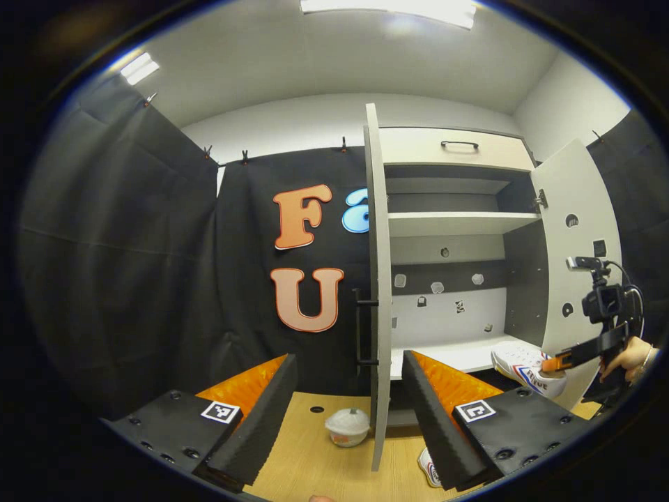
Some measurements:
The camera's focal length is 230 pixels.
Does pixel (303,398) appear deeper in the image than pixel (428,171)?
Yes
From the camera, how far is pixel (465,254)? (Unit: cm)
73.4 centimeters
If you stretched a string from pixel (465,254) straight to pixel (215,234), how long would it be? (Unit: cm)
113.2 centimeters
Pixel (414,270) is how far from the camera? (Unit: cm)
77.4 centimeters
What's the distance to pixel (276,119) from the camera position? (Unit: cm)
170.8 centimeters
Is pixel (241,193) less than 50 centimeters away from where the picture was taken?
No
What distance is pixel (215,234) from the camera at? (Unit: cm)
100.9 centimeters
